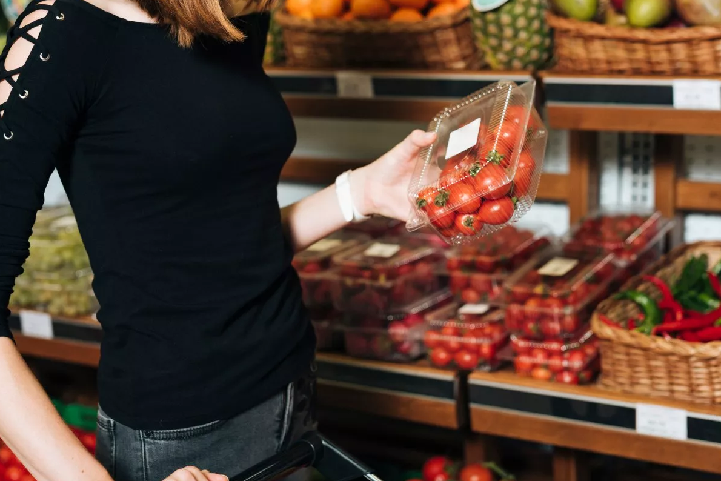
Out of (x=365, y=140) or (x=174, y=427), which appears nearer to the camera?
(x=174, y=427)

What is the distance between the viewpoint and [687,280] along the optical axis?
225 cm

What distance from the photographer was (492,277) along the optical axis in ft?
7.83

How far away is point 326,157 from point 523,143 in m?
1.66

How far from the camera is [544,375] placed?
85.2 inches

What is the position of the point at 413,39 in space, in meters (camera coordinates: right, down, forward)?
(0.13, -0.49, 2.29)

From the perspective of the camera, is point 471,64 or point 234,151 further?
point 471,64

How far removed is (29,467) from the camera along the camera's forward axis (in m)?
1.16

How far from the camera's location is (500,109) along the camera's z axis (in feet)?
5.26

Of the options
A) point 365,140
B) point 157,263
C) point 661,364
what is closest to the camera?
point 157,263

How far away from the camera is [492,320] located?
2.29 m

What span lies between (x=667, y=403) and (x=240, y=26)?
1173mm

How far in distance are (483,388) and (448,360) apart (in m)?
0.13

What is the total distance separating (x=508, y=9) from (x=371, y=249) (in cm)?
77

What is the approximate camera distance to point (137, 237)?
136 cm

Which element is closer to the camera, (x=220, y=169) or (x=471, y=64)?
(x=220, y=169)

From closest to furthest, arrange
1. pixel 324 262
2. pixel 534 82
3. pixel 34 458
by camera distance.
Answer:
pixel 34 458, pixel 534 82, pixel 324 262

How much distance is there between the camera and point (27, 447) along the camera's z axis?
1.13 meters

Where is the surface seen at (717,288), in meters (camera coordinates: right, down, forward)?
(0.84, 0.11, 2.19)

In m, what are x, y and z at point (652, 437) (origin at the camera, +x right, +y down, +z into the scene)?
(0.63, 0.42, 2.00)

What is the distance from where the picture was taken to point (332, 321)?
96.4 inches

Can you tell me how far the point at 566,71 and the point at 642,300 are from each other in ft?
1.81

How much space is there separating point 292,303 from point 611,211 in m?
1.34
